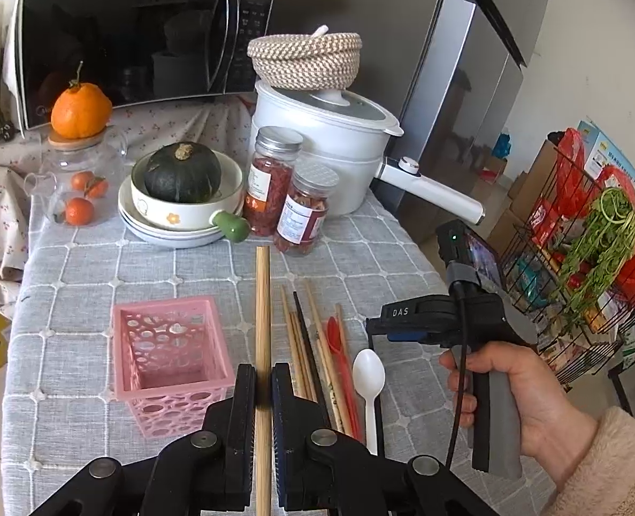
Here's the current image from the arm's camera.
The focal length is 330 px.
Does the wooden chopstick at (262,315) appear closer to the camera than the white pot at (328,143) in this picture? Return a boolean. true
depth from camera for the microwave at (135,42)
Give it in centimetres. Estimated at 38.5 cm.
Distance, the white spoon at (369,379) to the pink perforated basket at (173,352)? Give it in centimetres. Approximately 19.9 cm.
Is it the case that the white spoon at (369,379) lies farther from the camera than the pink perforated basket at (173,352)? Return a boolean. true
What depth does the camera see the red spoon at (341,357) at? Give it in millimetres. Close to 347 mm.
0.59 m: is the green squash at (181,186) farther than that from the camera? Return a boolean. false
